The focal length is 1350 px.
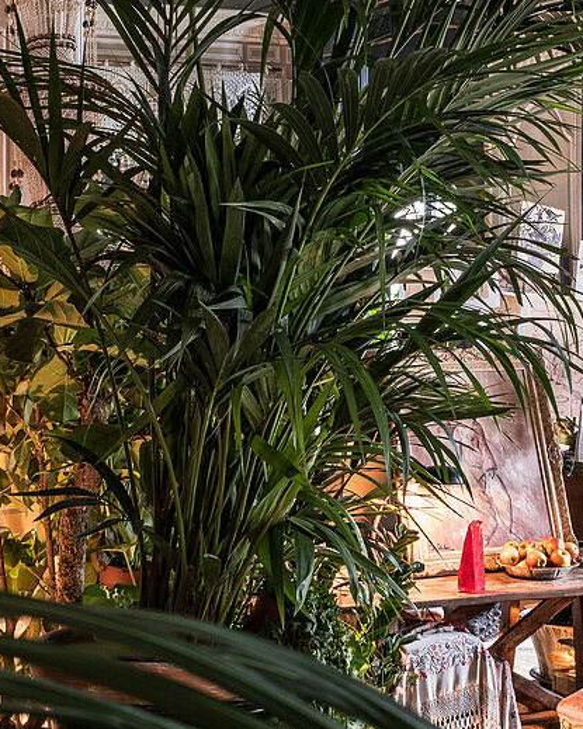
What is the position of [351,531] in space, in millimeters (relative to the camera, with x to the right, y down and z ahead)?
(94, 255, 2095)

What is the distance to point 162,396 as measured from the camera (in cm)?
211

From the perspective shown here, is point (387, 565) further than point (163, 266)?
Yes

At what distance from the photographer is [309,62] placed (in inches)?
80.8

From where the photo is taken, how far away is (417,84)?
77.1 inches

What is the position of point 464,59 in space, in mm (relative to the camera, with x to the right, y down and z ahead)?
(252, -446, 1941)

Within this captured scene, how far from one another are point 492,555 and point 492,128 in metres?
2.68

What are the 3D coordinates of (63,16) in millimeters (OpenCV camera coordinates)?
(-936, -1437, 5572)

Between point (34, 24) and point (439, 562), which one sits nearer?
point (439, 562)

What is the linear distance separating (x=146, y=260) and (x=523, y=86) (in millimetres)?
675

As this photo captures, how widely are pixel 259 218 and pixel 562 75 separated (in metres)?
0.53

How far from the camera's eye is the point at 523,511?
15.5 feet

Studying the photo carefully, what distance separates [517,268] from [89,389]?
1051 mm

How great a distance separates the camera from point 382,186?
205 centimetres

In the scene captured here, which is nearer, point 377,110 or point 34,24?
point 377,110

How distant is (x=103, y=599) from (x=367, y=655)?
0.58 m

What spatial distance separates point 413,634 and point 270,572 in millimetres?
1076

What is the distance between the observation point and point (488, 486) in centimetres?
474

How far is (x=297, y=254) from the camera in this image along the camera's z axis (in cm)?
202

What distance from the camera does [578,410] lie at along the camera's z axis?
587cm

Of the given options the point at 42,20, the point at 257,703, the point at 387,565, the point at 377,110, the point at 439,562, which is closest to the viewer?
the point at 257,703

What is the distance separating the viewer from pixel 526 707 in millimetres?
5675

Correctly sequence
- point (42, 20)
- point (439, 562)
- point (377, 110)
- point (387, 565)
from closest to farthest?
point (377, 110) → point (387, 565) → point (439, 562) → point (42, 20)
